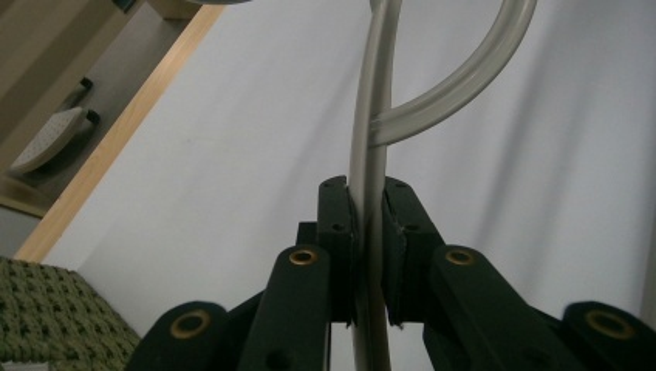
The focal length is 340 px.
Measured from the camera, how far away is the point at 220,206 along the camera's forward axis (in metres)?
0.300

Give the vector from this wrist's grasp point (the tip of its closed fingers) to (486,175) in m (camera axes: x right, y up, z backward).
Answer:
(0.096, 0.014, -0.111)

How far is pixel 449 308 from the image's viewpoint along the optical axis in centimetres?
6.2

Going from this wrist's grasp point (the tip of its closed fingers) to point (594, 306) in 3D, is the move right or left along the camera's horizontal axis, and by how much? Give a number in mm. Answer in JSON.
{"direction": "right", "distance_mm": 37}

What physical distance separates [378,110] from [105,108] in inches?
76.52

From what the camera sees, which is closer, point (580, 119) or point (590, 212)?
point (590, 212)

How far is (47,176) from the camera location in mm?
1575

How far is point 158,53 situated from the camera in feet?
5.562

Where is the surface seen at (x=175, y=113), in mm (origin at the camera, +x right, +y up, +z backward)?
(-177, 83, -387)

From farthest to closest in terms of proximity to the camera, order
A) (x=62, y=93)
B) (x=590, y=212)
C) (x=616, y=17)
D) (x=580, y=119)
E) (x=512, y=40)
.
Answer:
(x=62, y=93), (x=616, y=17), (x=580, y=119), (x=590, y=212), (x=512, y=40)

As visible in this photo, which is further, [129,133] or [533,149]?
[129,133]

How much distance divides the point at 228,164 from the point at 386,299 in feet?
0.860

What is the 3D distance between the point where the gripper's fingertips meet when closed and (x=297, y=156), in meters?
0.185

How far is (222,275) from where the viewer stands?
0.267 metres

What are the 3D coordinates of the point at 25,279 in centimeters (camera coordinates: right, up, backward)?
(-23.8, -7.4, -26.2)

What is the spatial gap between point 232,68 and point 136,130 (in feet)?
0.458

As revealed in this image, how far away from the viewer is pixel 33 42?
1.076 m

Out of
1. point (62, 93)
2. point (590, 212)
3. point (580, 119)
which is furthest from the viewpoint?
point (62, 93)

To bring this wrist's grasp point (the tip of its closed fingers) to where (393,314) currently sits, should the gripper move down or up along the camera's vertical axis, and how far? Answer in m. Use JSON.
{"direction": "down", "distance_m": 0.024}

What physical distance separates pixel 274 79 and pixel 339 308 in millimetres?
310

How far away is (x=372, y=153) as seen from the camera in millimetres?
94

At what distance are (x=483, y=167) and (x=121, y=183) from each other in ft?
1.188

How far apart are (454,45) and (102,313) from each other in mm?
367

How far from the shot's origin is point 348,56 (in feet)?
1.058

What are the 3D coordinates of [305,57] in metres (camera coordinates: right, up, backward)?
(-0.024, 0.131, -0.345)

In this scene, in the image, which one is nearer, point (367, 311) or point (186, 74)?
point (367, 311)

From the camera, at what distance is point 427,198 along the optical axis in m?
0.232
